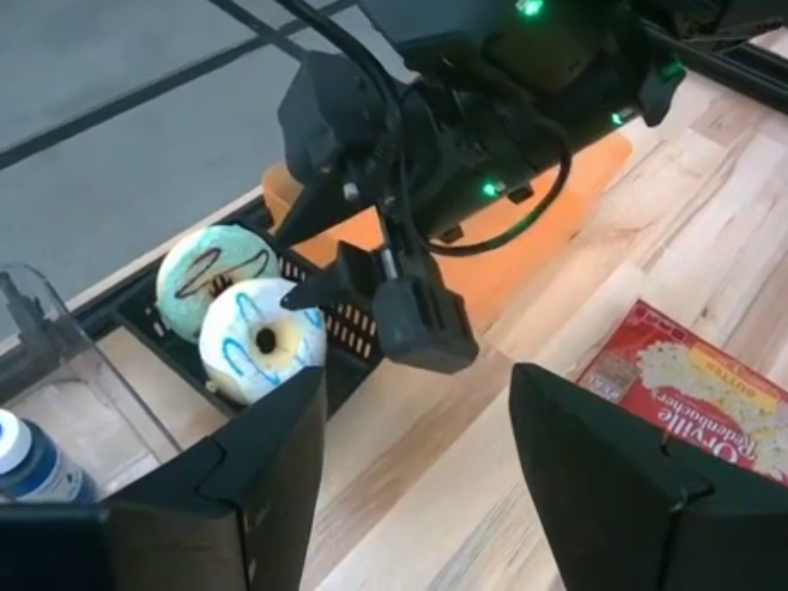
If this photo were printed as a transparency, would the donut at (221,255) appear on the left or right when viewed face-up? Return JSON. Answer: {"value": "left"}
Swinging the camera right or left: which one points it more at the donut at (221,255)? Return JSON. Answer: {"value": "left"}
